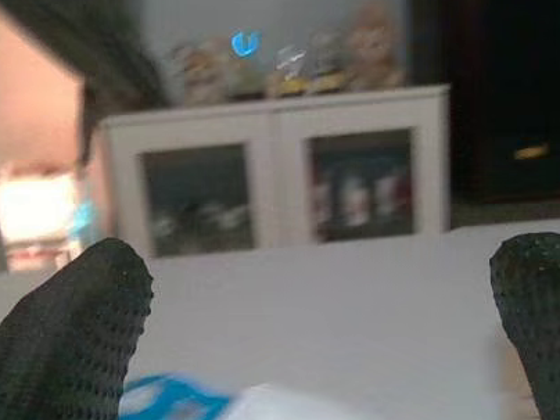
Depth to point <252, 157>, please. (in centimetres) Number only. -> 113.5
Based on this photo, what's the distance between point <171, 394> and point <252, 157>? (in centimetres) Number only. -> 78.7
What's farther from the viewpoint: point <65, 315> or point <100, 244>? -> point <100, 244>
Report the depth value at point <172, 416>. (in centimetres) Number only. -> 35.5
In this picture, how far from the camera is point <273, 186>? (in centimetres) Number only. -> 115.7
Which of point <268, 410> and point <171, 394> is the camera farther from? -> point <171, 394>
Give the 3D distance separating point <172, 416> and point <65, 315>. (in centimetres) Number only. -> 31.0
